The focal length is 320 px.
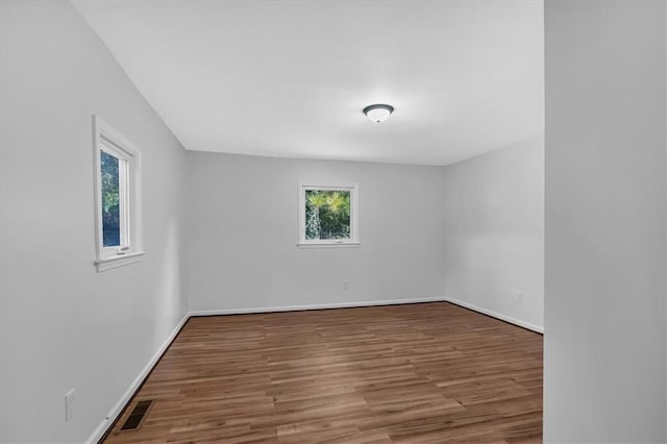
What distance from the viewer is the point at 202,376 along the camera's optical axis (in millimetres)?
2803

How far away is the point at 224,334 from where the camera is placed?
3.99m

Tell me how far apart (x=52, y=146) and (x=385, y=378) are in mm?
2705

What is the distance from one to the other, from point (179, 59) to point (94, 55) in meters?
0.48

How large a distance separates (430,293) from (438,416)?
3.85 meters

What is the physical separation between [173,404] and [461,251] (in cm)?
467

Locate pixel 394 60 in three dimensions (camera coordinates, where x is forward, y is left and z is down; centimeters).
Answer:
(223, -42, -111)

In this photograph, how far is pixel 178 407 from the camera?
2.31 meters

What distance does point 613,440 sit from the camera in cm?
102

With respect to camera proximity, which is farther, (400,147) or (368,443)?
(400,147)

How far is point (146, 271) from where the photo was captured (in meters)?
2.84

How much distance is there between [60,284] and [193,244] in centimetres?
339

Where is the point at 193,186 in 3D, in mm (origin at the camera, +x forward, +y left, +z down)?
(4840, 2090, -536)

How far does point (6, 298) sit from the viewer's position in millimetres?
1208

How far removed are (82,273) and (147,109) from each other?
1.76m

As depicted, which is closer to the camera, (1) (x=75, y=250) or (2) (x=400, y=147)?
(1) (x=75, y=250)

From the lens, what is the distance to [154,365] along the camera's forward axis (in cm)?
303

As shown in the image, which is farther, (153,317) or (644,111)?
(153,317)

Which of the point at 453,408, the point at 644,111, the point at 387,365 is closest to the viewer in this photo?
the point at 644,111

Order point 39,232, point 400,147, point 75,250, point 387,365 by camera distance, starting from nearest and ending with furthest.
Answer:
point 39,232, point 75,250, point 387,365, point 400,147

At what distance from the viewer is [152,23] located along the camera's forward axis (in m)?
1.81

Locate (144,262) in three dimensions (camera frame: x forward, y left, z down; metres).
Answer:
(2.79, 1.62, 0.34)

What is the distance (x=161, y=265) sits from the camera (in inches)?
130
